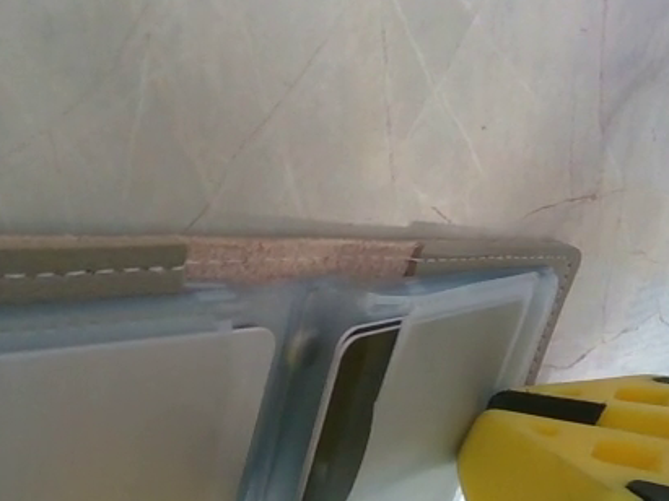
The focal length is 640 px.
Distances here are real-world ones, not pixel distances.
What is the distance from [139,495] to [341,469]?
34 mm

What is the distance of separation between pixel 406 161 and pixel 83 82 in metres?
0.050

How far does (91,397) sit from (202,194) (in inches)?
1.03

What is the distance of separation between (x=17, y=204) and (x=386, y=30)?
5.1 cm

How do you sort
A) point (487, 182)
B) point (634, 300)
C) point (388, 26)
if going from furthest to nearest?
point (634, 300) → point (487, 182) → point (388, 26)

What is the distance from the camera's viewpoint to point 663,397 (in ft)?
0.439

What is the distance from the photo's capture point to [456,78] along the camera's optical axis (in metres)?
0.098

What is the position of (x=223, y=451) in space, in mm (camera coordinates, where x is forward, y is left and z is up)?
(80, 14, -26)

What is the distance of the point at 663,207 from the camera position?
6.84 inches

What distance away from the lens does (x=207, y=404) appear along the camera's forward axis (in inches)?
2.95

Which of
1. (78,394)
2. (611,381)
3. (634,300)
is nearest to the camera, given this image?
(78,394)

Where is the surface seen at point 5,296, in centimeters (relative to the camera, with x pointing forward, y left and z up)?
(6.2, 3.3, -0.5)

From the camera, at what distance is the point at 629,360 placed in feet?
0.675

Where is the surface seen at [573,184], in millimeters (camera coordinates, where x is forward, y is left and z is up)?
(136, -49, 13)

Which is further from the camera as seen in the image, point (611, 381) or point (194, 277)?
point (611, 381)

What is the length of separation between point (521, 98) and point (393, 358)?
50mm

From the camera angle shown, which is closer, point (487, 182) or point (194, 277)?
point (194, 277)

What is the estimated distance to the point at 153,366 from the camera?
68mm

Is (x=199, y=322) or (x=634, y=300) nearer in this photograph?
(x=199, y=322)

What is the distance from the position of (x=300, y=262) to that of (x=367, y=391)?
0.022 meters

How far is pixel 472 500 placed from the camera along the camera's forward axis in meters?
0.118

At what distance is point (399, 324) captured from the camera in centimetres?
9.3

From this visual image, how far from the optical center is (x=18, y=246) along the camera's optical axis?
61 millimetres
